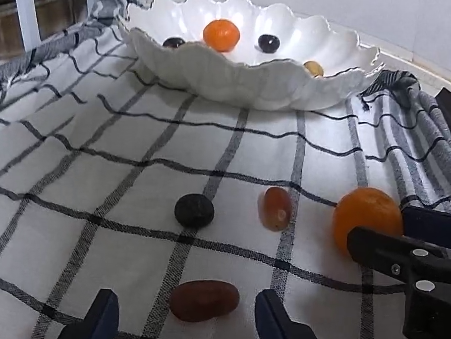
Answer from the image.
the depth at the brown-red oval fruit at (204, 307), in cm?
13.5 cm.

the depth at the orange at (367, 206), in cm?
14.9 cm.

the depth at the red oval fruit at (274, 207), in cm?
17.6 cm.

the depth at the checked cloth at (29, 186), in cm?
19.5 cm.

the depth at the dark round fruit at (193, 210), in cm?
17.2 cm.

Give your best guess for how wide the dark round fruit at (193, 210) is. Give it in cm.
2.3 cm.

